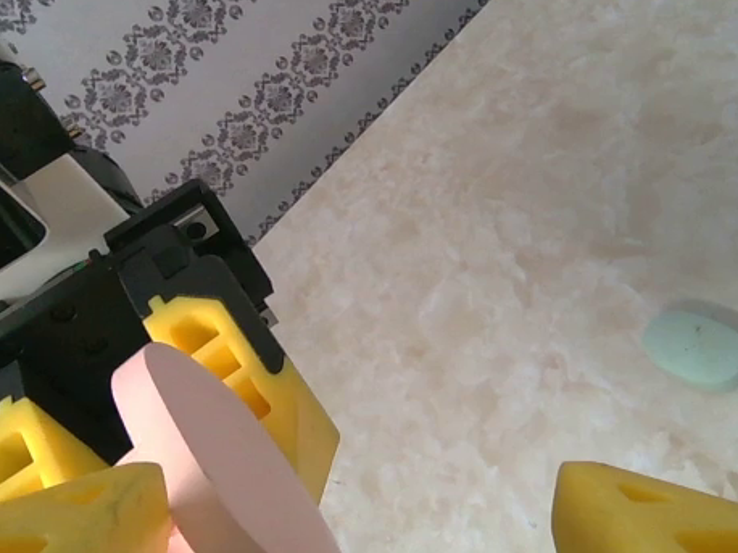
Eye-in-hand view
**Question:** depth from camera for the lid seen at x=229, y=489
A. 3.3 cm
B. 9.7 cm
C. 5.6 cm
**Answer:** B

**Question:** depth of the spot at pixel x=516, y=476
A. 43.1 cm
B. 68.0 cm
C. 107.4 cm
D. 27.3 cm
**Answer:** A

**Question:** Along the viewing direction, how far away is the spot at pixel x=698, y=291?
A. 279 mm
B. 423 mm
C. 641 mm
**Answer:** B

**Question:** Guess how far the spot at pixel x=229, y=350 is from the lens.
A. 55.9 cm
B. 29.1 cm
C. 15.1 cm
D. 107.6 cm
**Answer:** C

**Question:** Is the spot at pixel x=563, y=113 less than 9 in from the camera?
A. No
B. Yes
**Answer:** A

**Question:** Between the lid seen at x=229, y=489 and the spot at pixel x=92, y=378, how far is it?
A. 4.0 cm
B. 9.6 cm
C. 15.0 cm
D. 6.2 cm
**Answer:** B

